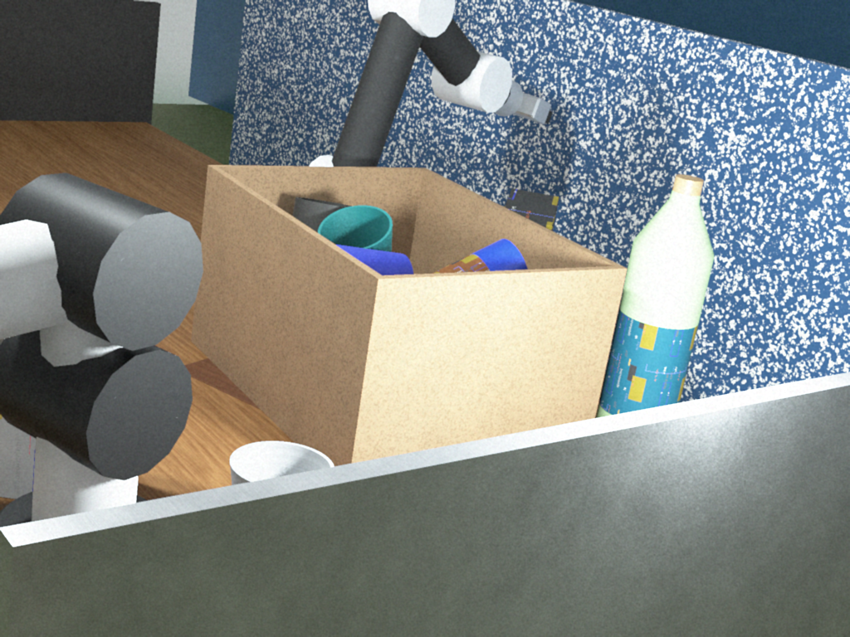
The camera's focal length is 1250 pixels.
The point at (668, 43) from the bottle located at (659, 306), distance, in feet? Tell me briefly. About 1.9 ft apart.
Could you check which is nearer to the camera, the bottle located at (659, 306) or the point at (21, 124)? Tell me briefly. The bottle located at (659, 306), by the look of it.
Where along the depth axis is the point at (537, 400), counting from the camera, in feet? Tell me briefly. The depth is 4.3 ft.
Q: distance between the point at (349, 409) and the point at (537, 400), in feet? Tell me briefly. Roughly 0.7 ft in a straight line.
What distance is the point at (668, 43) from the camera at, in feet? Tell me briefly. The camera is 5.8 ft from the point at (668, 43).
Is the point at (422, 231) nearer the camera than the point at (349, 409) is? no
